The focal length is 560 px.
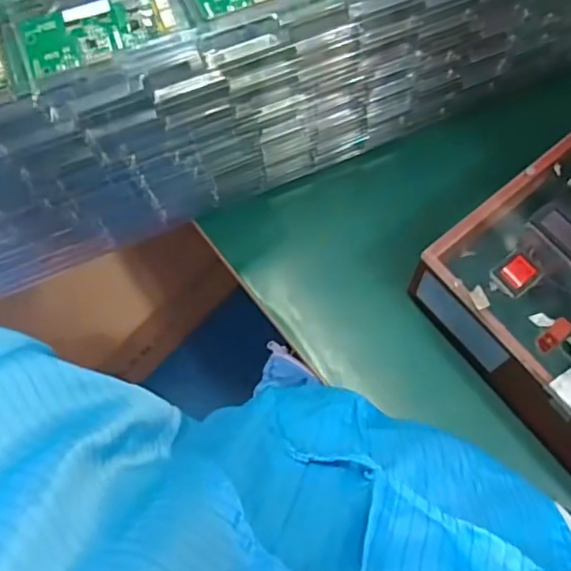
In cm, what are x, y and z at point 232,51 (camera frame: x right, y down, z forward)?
(-3.4, -15.3, 35.8)

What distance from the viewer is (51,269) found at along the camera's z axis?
509mm

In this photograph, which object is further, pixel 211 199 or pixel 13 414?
pixel 211 199

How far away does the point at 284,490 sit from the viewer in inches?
8.73

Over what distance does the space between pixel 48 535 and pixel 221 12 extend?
31.6 cm

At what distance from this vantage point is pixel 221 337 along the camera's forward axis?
1.202 meters

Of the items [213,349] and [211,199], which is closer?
[211,199]

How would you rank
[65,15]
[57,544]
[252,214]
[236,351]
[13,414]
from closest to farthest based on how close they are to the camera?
[57,544] < [13,414] < [65,15] < [252,214] < [236,351]

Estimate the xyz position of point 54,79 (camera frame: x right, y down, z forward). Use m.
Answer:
(-0.143, -0.129, 0.352)

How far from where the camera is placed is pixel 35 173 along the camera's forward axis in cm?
39.1

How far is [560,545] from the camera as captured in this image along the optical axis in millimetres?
265

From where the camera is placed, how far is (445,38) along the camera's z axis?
42.5cm

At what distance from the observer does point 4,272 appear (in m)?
0.476

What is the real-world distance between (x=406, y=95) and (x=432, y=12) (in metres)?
0.096

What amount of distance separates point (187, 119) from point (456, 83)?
0.254 m

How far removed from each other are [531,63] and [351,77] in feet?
0.690

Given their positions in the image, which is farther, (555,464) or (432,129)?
(432,129)

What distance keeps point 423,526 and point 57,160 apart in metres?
0.326

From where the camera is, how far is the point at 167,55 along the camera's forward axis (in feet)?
1.167

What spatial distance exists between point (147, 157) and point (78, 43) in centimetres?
9.2

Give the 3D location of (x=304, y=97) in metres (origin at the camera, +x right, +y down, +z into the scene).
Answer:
(0.014, -0.146, 0.424)

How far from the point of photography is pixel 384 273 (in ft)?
2.141

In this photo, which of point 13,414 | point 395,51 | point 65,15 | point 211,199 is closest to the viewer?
point 13,414
